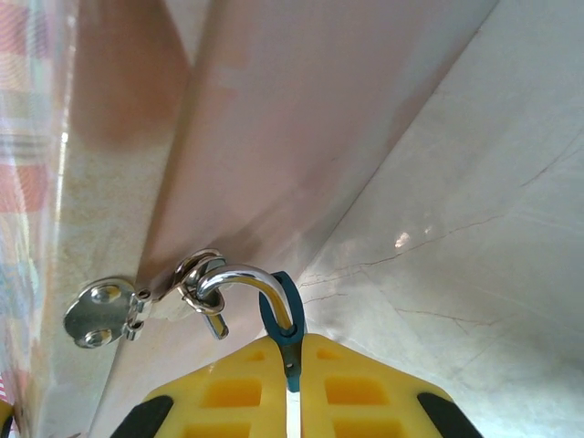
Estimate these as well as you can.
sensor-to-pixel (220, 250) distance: 8 cm
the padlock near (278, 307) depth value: 9 cm
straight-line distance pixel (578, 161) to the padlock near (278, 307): 7 cm
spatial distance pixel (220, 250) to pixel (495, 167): 7 cm
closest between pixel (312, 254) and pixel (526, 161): pixel (526, 161)
